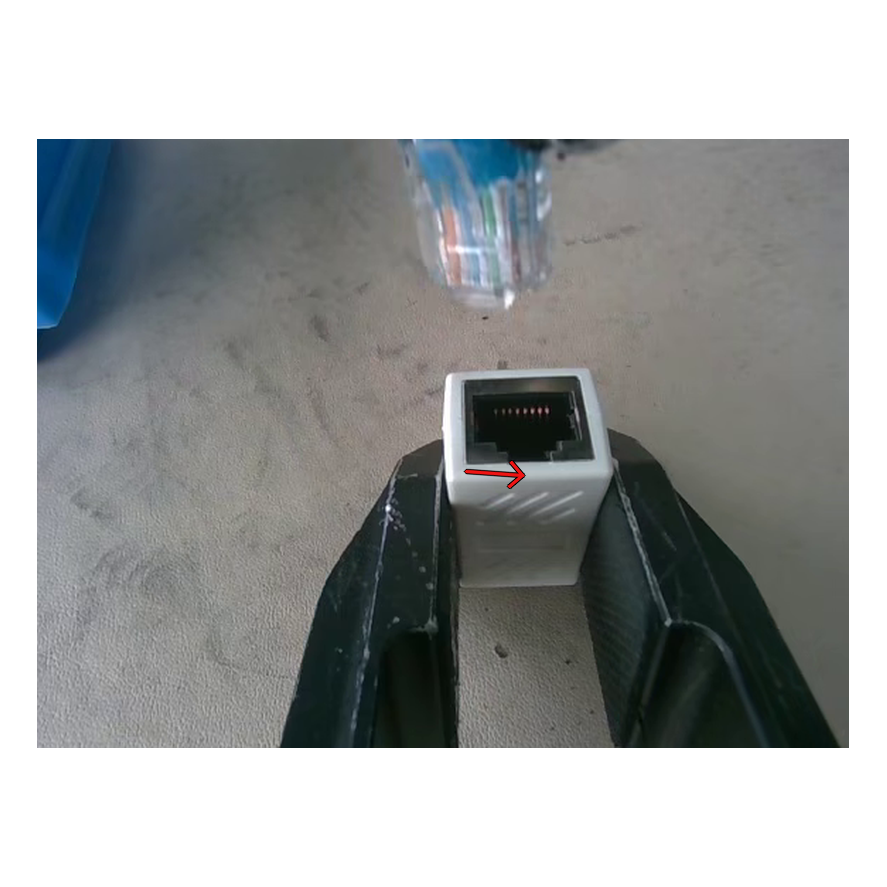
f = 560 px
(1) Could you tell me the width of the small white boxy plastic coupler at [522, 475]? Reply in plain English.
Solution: Just about 21 mm.
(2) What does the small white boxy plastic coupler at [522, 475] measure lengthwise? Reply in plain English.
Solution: 34 mm or so.
